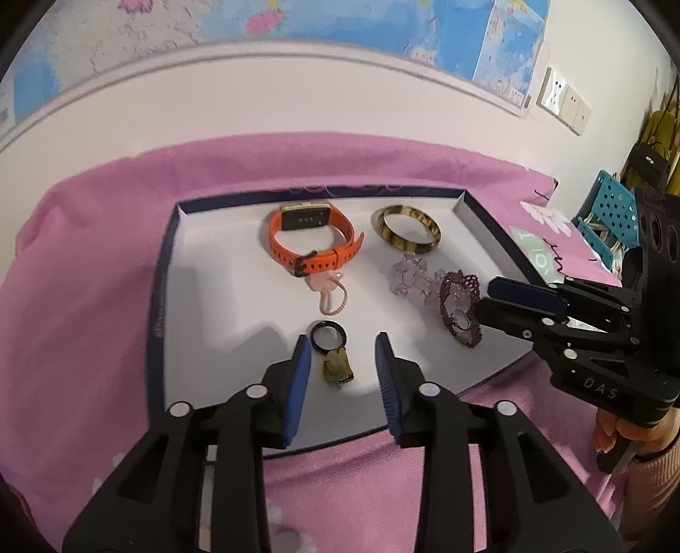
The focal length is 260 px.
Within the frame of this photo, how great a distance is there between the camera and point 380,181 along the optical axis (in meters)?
0.247

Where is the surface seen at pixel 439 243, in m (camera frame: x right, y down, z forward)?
(0.094, -0.030, 0.239)

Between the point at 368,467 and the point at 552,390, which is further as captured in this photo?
the point at 552,390

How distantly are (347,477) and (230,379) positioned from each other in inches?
3.29

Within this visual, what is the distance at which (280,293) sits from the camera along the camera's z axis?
17.3cm

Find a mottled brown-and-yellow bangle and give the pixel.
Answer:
[407,229]

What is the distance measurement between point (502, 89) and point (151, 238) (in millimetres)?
499

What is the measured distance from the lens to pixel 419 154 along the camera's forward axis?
316 millimetres

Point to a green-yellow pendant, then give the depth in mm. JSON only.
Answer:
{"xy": [333, 353], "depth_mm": 140}

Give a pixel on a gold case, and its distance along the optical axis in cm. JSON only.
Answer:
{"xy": [313, 238], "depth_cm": 21.2}

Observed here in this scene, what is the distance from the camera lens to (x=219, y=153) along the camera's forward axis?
9.32 inches

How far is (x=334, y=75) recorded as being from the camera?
22.8cm

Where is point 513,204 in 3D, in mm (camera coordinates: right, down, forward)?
(271, -110, 338)

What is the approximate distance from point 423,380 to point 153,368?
124mm

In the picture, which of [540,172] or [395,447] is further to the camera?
[540,172]

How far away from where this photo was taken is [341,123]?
0.276 m

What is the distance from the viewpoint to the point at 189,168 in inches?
9.11

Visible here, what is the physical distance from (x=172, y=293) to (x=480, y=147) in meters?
0.459

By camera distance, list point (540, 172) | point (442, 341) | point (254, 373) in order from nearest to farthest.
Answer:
point (254, 373) < point (442, 341) < point (540, 172)

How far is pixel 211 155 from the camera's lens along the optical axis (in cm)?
23.4

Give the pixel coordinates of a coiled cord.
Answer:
[327,294]
